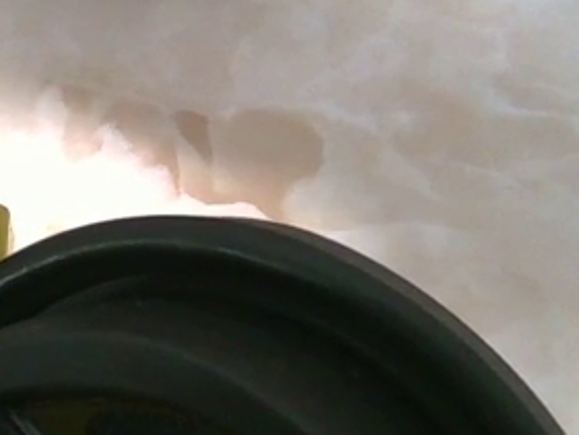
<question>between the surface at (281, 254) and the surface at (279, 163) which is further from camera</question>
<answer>the surface at (279, 163)</answer>
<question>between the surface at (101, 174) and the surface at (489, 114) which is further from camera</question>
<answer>the surface at (101, 174)</answer>
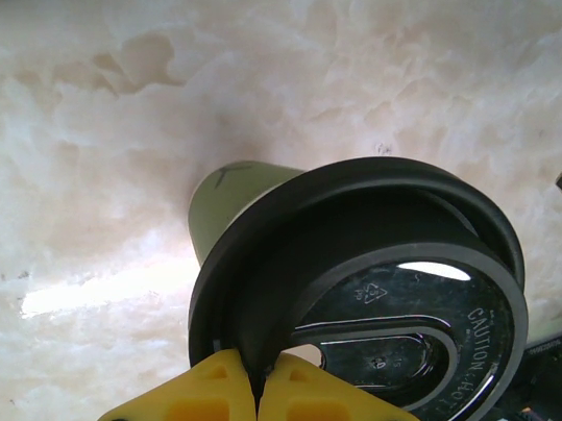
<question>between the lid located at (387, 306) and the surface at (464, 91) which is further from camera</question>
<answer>the surface at (464, 91)</answer>
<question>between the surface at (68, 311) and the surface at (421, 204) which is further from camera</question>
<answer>the surface at (68, 311)</answer>
